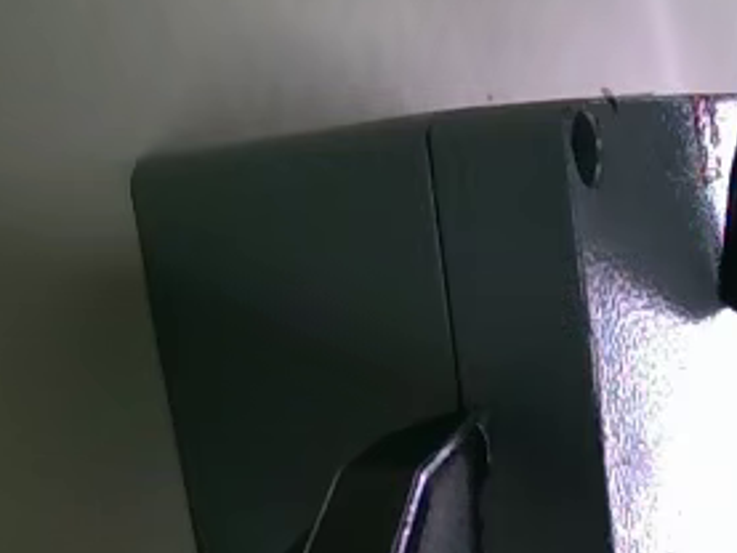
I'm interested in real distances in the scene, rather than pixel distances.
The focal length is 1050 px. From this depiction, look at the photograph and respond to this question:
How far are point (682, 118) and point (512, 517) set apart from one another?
0.05 meters

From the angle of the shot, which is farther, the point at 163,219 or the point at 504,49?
the point at 504,49

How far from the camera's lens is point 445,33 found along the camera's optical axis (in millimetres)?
187

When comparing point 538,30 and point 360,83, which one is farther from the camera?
point 538,30

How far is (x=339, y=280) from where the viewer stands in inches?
4.37

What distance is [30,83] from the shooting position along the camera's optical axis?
114mm

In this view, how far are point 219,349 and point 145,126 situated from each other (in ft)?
0.09

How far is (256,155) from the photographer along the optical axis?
0.12 m

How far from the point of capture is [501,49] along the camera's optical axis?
0.20 metres

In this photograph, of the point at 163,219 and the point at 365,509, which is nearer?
the point at 365,509

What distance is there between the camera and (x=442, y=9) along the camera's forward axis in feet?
0.61

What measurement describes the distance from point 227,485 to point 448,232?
42 millimetres

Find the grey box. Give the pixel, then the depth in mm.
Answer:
(286, 381), 117 mm

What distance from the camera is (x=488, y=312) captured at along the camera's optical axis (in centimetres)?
10.3

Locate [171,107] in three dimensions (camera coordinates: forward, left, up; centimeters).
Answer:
(12.9, 2.2, 1.9)

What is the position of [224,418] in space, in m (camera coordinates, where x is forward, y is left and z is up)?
(0.121, 0.016, -0.016)

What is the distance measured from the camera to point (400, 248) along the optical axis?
0.350ft

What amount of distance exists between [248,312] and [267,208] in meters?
0.01
